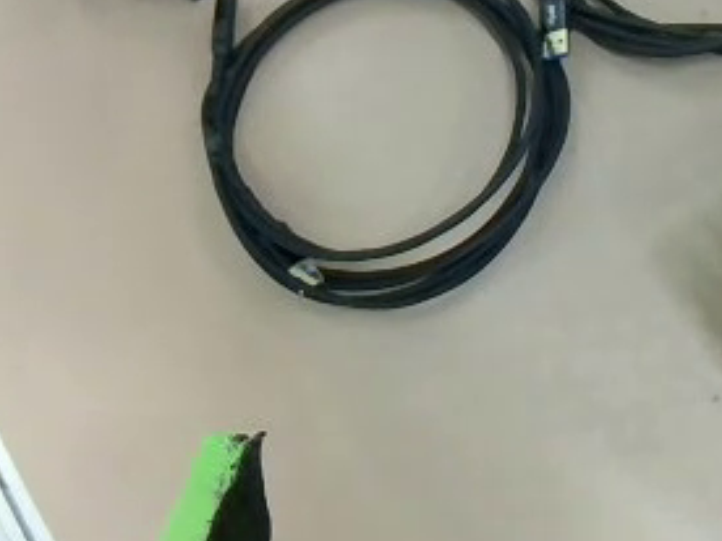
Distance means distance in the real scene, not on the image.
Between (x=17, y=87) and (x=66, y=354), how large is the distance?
0.145m

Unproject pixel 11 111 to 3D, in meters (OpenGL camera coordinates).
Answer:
(-0.184, 0.079, -0.467)

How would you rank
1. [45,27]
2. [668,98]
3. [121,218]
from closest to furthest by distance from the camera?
1. [668,98]
2. [121,218]
3. [45,27]

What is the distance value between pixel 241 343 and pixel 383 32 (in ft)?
0.531

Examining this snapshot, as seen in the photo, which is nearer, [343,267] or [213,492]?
[213,492]

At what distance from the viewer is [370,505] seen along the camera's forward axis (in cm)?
38.9

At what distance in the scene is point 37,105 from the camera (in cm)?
46.5

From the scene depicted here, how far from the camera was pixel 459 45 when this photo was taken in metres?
0.437

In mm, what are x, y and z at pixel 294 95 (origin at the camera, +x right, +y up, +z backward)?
(-33, 82, -443)

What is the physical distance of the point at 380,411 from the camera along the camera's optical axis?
1.308 ft

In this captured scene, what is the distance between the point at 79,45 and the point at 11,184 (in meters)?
0.080

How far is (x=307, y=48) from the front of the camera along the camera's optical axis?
0.449 meters

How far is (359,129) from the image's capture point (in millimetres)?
433

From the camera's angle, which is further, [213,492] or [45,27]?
[45,27]

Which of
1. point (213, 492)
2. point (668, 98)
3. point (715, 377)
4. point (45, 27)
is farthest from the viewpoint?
point (45, 27)

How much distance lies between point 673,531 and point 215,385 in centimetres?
20.5

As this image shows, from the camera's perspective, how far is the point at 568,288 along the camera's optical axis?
0.399 metres

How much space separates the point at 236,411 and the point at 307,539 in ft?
0.207

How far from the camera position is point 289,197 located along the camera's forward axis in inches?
16.94

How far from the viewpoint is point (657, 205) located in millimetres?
402

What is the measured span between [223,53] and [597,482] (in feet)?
0.851

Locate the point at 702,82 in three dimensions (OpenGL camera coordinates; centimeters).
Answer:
(15.8, 8.7, -41.4)

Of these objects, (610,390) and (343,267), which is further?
(343,267)
